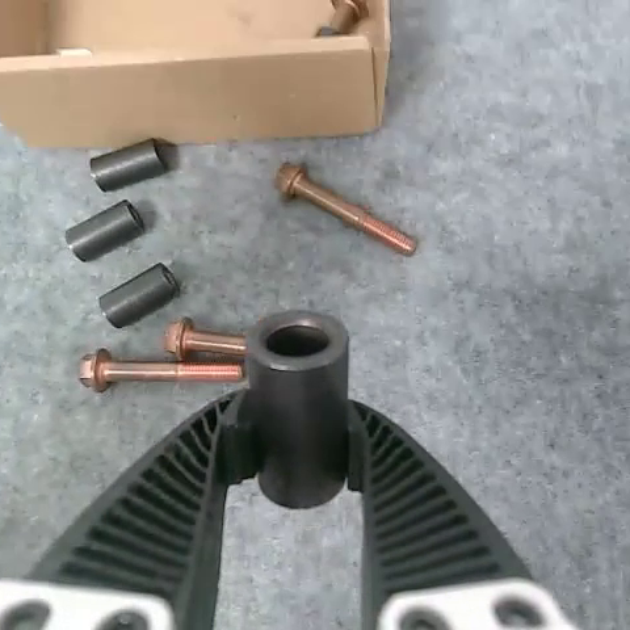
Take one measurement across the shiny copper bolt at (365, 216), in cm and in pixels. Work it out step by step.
Actual size ≈ 7.4 cm
Opposite edges: (277, 174), (415, 241)
Size in the image = √((415 - 277)² + (241 - 174)²) = 153 px
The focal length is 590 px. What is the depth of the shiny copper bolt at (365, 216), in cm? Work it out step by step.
Distance from the camera = focal length × actual size / size in the image = 590 × 7.4 / 153 = 28.5 cm
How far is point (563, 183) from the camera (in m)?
0.28
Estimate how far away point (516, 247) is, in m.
0.28
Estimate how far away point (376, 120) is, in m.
0.29
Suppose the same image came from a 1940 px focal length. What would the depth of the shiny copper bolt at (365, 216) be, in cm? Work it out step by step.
Distance from the camera = focal length × actual size / size in the image = 1940 × 7.4 / 153 = 93.8 cm
